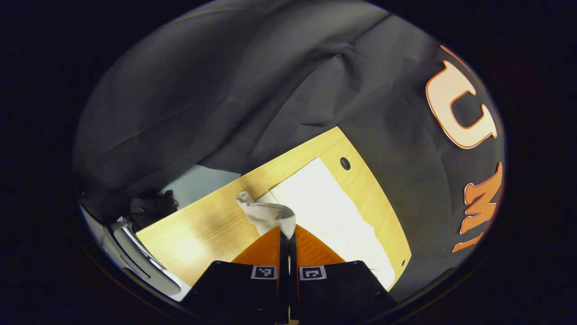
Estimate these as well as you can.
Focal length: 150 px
Input: distance from camera to the trousers seen at (329,211), in cm?
Output: The camera sees the trousers seen at (329,211) at a depth of 37.5 centimetres.
Input: How much depth separates point (253,215) from point (354,226), in cm?
Output: The range offset of point (354,226) beyond point (253,215) is 12.7 centimetres.
Input: When you look at this picture and think about how far things are from the camera, which would you say is nearer, point (267,107) or point (236,82)?
Output: Between point (267,107) and point (236,82), the one that comes first in depth is point (236,82).
